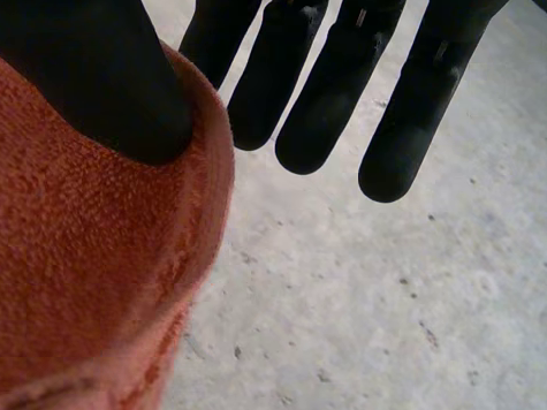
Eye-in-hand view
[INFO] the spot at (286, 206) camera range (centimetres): 63.1
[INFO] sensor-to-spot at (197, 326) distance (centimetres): 52.1
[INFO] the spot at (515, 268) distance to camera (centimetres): 72.9
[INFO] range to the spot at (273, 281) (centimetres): 57.6
